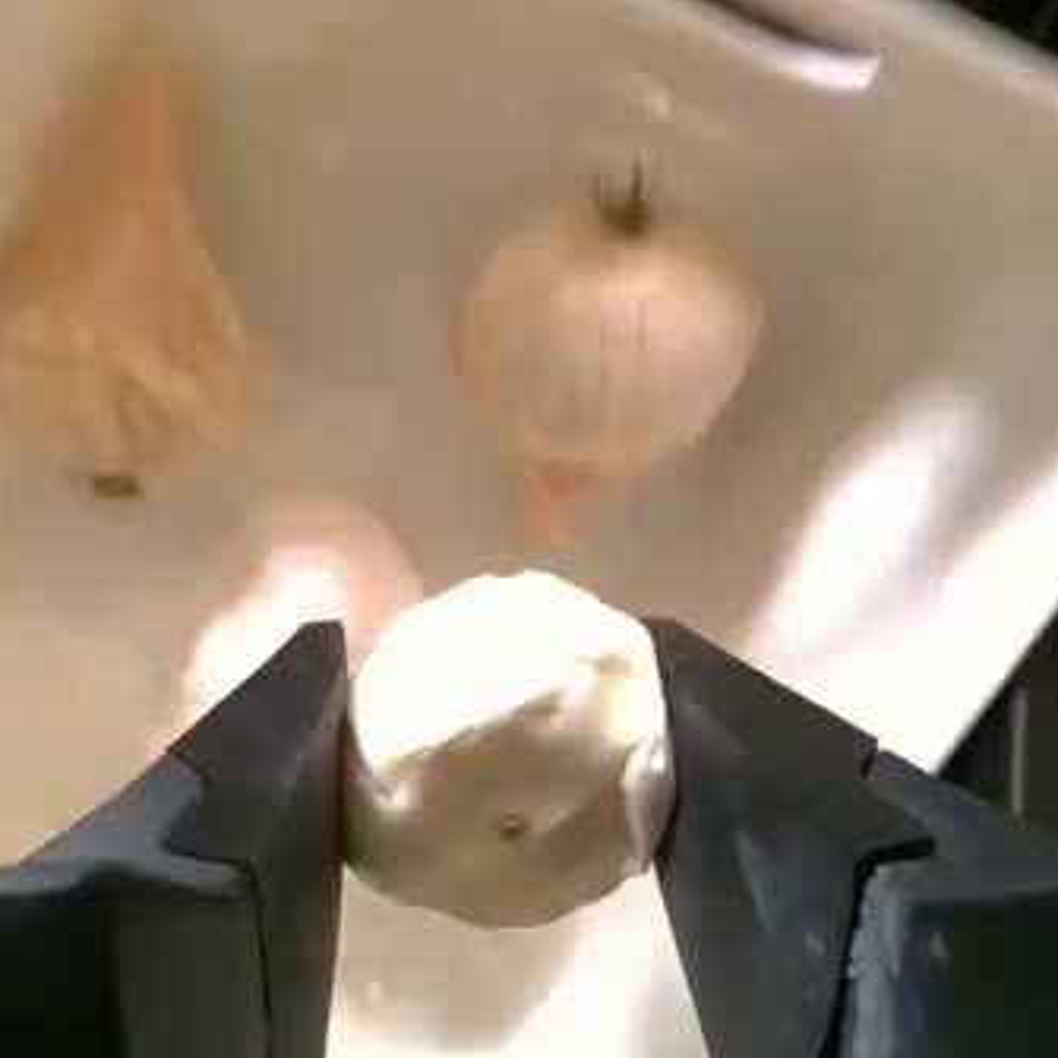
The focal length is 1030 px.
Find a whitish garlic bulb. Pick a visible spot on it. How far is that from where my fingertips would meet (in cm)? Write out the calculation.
Where the fingertips would meet: at (513, 667), depth ≈ 10.9 cm
Whitish garlic bulb: at (604, 320), depth ≈ 14.0 cm
Ahead = object depth − fingertip depth = 14.0 − 10.9 = 3.1 cm
Right of the fingertips ≈ 1.6 cm
Down from the fingertips ≈ -4.2 cm
Distance = √(ahead² + right² + down²) = √(3.1² + 1.6² + (-4.2)²) = 5.5 cm
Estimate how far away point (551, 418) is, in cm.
14.9
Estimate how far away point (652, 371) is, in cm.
14.1
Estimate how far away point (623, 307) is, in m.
0.139
